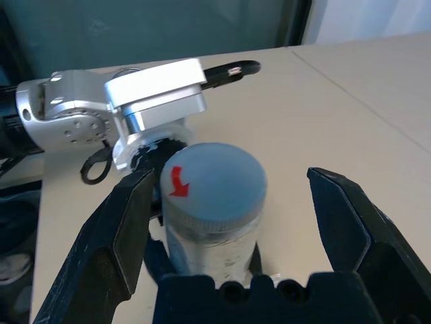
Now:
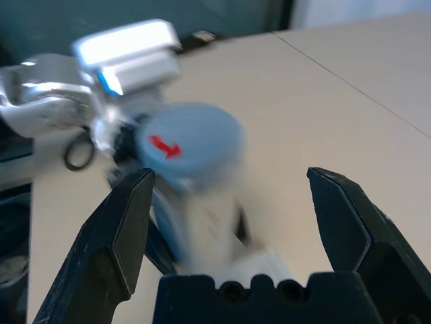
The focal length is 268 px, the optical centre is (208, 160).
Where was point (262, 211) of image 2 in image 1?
[271, 235]
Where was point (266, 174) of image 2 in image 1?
[275, 196]
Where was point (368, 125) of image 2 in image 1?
[379, 150]
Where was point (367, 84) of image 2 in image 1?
[379, 106]
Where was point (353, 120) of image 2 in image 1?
[364, 144]
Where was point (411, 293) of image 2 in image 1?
on the gripper
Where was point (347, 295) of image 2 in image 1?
on the gripper
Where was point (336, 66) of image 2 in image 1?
[348, 86]
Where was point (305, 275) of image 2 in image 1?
hidden
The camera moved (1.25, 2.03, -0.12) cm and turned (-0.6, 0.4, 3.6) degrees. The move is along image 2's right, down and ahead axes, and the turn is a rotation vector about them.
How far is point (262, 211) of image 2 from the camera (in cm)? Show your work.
In image 1: (271, 235)
Lens distortion: small
With the camera's turn undone = (271, 235) rotated by (0.6, -0.4, -3.6) degrees = (273, 228)
Parallax in y = 228 - 211 = 17 px
Pixels from centre = 228 - 160 = 68 px
Depth = (focal length * move down - pixels from centre * move ahead) / parallax = (268 * 2.03 - 68 * (-0.12)) / 17 = (544.04 - (-8.16)) / 17 = 552.2 / 17 = 32.5 cm
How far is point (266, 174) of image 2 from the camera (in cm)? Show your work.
In image 1: (275, 196)
Lens distortion: small
With the camera's turn undone = (275, 196) rotated by (0.6, -0.4, -3.6) degrees = (275, 189)
Parallax in y = 189 - 174 = 15 px
Pixels from centre = 189 - 160 = 29 px
Depth = (focal length * move down - pixels from centre * move ahead) / parallax = (268 * 2.03 - 29 * (-0.12)) / 15 = (544.04 - (-3.48)) / 15 = 547.52 / 15 = 36.5 cm
